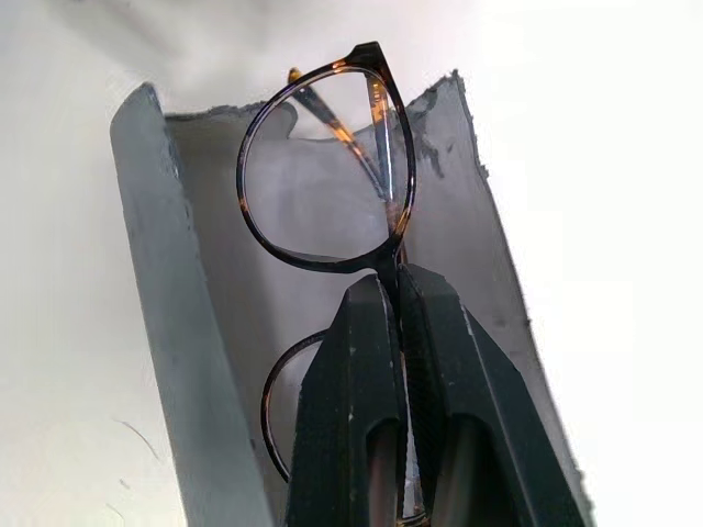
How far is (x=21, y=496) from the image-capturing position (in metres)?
0.11

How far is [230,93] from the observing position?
16.0 cm

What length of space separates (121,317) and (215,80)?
92 mm

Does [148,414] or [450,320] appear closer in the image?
[450,320]

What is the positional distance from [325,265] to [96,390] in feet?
0.25

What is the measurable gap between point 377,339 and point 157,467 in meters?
0.09

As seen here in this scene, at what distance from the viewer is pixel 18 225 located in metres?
0.12

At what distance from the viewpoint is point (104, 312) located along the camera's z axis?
0.13 metres

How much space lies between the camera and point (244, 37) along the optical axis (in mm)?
170

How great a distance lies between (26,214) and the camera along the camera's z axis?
12.6 centimetres

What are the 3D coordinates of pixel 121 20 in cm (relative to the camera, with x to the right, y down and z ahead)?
(-8.0, -8.7, 15.2)

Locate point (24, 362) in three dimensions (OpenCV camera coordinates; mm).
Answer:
(-89, 27, 118)

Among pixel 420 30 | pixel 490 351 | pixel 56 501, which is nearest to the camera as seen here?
pixel 490 351

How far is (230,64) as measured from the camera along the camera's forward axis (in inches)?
6.47

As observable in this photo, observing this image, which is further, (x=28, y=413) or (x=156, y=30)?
(x=156, y=30)

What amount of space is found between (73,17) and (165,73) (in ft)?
0.11

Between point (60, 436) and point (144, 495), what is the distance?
2.8 cm

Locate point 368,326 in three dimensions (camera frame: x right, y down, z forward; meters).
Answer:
(0.004, 0.011, 0.073)

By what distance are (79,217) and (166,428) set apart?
6.8 centimetres

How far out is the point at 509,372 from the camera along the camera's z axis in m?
0.07

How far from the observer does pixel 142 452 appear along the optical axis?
0.12 metres

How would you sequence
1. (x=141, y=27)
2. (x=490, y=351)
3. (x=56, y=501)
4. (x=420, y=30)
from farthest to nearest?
1. (x=420, y=30)
2. (x=141, y=27)
3. (x=56, y=501)
4. (x=490, y=351)

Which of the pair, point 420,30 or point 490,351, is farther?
point 420,30
